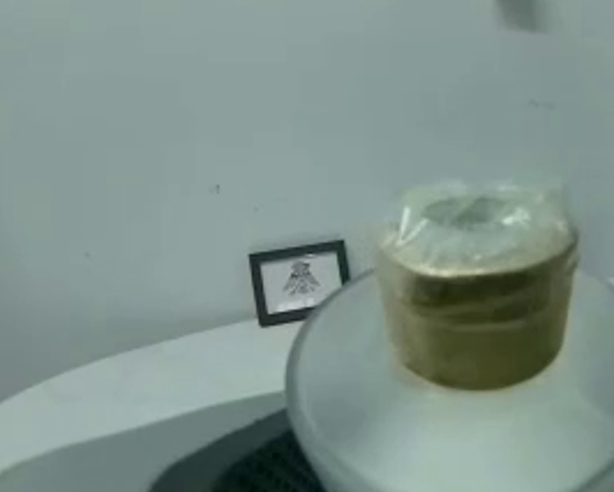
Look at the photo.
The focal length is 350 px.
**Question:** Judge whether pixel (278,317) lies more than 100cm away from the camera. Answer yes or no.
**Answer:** no

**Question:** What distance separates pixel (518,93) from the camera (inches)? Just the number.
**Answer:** 20.0

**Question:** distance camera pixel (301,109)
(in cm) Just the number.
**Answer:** 53.9

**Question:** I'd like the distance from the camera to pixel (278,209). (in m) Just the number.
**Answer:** 0.577

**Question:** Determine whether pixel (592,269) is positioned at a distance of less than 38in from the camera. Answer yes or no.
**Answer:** yes

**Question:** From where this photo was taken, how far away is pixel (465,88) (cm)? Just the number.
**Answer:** 51.5

